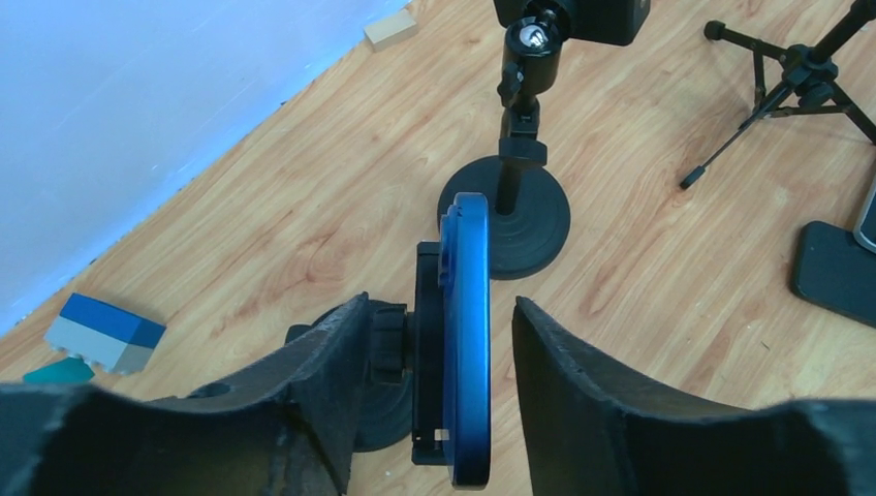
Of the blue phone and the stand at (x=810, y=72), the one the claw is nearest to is the blue phone.
